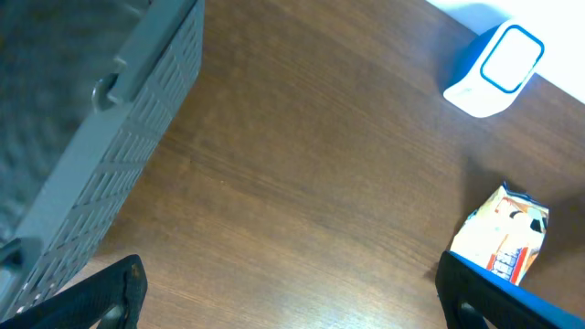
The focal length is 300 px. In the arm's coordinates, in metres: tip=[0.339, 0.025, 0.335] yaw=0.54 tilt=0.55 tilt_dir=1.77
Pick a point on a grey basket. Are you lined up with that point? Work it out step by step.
Grey basket: at (56, 231)
Where the gripper would land: (244, 201)
Error right in the image ≈ -0.105 m
Error up in the image ≈ 0.002 m
Image right, in the arm's axes = (cos(yaw), sin(yaw)) = (cos(0.54), sin(0.54)) = (0.858, 0.514)
Image up, in the arm's axes = (-sin(yaw), cos(yaw)) = (-0.514, 0.858)
Move = error right * image right + error up * image up = -0.105 * (0.858, 0.514) + 0.002 * (-0.514, 0.858) = (-0.091, -0.052) m
Target = tip + move = (0.339, 0.025) + (-0.091, -0.052) = (0.248, -0.027) m
Length of the move = sqrt((-0.091)^2 + (-0.052)^2) = 0.105 m
Lined up (within 0.02 m)? 0.105 >= 0.02, so no
